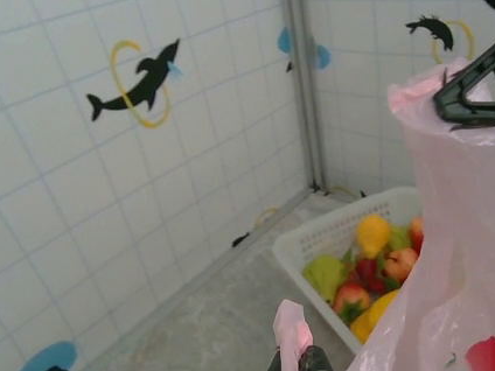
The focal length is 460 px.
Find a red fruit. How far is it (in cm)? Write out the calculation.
Position in the image: (353, 298)
Endpoints: (340, 288), (360, 312)
Size in the image = √((360 - 340)² + (312 - 288)²) = 31 px
Physical size ≈ 4.3 cm
Depth = focal length · physical size / size in the image = 460 · 4.3 / 31 = 63.8 cm
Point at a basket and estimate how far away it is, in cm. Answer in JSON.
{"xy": [329, 233], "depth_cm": 71.0}
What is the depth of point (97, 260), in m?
0.665
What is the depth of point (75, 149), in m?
0.599
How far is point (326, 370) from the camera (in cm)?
8.1
